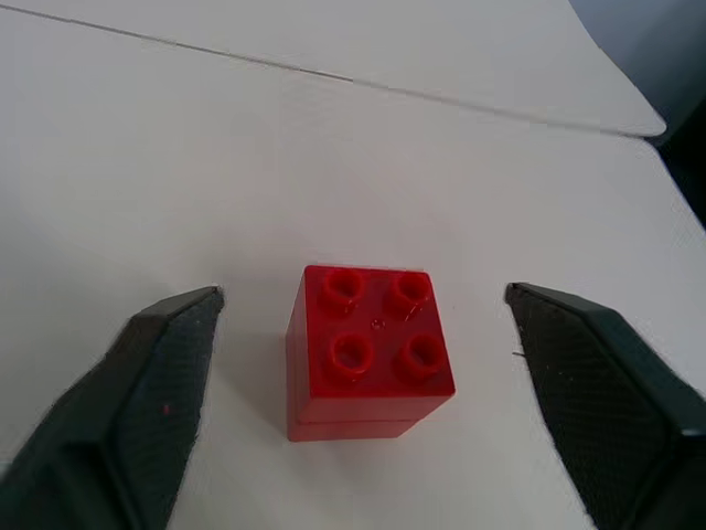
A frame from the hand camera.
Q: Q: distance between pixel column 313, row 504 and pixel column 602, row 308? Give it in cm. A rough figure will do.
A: I get 8cm.
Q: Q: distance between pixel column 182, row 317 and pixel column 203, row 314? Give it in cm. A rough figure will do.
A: I get 1cm.
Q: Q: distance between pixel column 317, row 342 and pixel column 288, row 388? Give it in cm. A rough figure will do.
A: I get 3cm.
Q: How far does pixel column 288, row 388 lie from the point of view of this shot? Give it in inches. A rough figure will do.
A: Estimated at 5in.
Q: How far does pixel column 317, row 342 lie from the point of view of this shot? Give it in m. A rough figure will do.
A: 0.10m, roughly.
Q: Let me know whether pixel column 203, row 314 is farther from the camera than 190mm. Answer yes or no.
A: No
